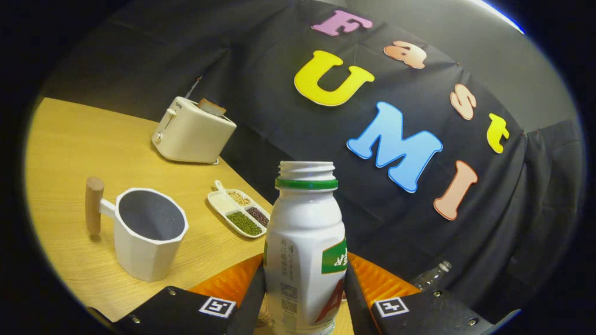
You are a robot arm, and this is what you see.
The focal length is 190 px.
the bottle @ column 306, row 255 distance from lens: 9.4 centimetres
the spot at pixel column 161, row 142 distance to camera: 44.7 centimetres
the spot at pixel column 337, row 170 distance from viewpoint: 74.4 centimetres
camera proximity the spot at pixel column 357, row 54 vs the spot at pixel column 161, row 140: the spot at pixel column 161, row 140
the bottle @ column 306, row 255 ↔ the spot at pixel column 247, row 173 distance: 77.3 centimetres
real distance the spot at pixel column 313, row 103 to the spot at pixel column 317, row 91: 6.9 centimetres
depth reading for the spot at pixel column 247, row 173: 83.2 centimetres
